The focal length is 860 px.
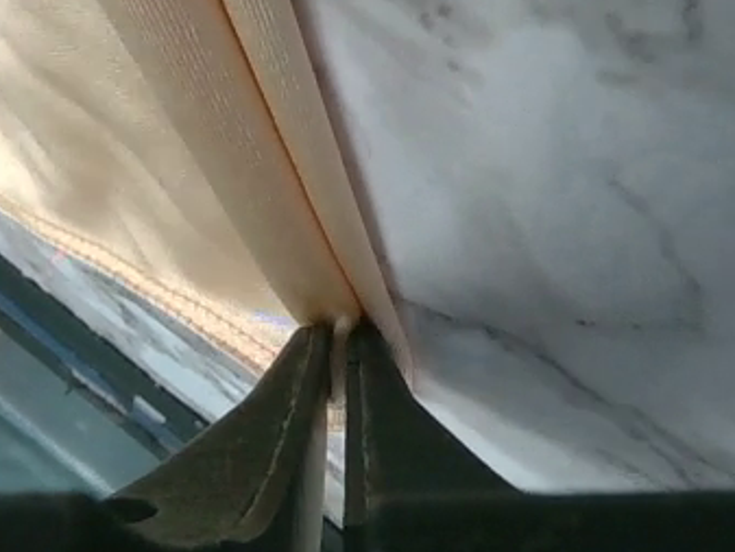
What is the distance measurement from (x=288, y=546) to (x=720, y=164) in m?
0.05

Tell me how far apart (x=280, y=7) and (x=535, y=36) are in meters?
0.03

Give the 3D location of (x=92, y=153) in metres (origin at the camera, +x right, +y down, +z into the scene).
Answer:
(-0.050, -0.023, 0.157)

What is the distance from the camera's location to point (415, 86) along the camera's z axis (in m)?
0.09

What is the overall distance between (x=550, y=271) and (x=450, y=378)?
0.152 ft

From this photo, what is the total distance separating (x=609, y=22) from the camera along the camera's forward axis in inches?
2.72

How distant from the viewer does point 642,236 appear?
0.286 feet

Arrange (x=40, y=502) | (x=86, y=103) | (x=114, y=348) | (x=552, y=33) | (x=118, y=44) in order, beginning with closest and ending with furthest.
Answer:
(x=40, y=502) → (x=552, y=33) → (x=118, y=44) → (x=86, y=103) → (x=114, y=348)

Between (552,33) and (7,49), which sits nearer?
(552,33)

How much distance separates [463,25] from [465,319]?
2.14 inches

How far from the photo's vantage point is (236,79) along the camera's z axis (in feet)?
0.35

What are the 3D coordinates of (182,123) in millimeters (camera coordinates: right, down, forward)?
(-26, -22, 121)

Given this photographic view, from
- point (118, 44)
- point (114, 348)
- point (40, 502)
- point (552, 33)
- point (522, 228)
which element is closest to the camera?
point (40, 502)

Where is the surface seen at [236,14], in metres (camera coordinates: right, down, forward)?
(-0.015, -0.030, 0.097)

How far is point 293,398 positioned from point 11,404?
72.7 centimetres

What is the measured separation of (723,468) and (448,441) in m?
0.04

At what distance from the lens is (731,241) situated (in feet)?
0.26

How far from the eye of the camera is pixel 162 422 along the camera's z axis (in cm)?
37.0

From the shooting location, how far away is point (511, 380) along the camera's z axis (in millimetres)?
131

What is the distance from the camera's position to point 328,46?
0.310 feet

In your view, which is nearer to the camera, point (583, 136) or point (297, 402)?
point (583, 136)

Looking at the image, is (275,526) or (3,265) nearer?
(275,526)

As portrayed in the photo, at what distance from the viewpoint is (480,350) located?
0.423 feet
